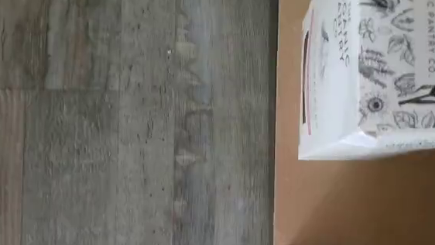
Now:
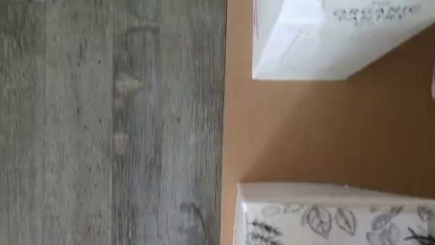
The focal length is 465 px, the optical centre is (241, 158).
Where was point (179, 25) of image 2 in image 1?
[229, 108]
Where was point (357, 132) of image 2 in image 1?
[387, 203]
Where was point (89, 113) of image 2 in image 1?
[154, 183]
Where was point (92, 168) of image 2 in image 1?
[156, 230]
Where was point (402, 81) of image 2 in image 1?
[423, 160]
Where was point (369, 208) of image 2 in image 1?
out of view
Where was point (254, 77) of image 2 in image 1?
[300, 158]
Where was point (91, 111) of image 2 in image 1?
[156, 181]
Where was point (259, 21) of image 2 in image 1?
[313, 125]
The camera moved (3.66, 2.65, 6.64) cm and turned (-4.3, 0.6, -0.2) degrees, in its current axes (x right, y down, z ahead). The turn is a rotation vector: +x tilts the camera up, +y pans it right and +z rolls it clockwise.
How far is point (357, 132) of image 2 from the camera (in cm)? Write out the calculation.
In image 1: (387, 203)
Lens distortion: small
With the camera's turn undone = (387, 203) rotated by (4.3, -0.6, 0.2) degrees = (381, 168)
Disparity in y = 168 - 132 = 36 px
Pixels from centre = 168 - 158 = 10 px
Depth = (focal length * move down - pixels from centre * move ahead) / disparity = (465 * 2.65 - 10 * 6.64) / 36 = (1232.25 - 66.4) / 36 = 1165.85 / 36 = 32.4 cm
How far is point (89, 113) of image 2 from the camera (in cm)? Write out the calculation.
In image 1: (154, 183)
Lens distortion: small
With the camera's turn undone = (154, 183) rotated by (4.3, -0.6, 0.2) degrees = (149, 148)
Disparity in x = 149 - 89 = 60 px
Pixels from centre = 149 - 241 = -92 px
Depth = (focal length * move right - pixels from centre * move ahead) / disparity = (465 * 3.66 - (-92) * 6.64) / 60 = (1701.9 - (-610.88)) / 60 = 2312.78 / 60 = 38.5 cm
